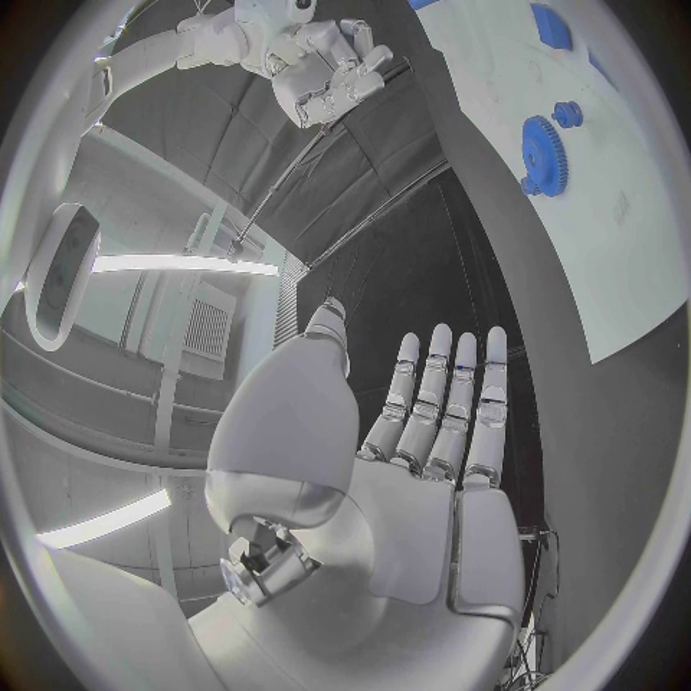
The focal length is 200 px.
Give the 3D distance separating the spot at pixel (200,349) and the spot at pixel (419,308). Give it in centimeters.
244.6

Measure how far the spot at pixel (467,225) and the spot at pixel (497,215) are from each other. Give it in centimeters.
47.9

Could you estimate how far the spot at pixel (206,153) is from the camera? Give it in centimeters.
75.3

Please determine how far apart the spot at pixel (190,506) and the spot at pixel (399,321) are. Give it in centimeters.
247.5

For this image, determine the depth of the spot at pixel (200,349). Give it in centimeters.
202.0

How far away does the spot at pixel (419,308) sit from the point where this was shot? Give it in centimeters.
77.8

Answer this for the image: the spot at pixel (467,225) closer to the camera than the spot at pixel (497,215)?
no

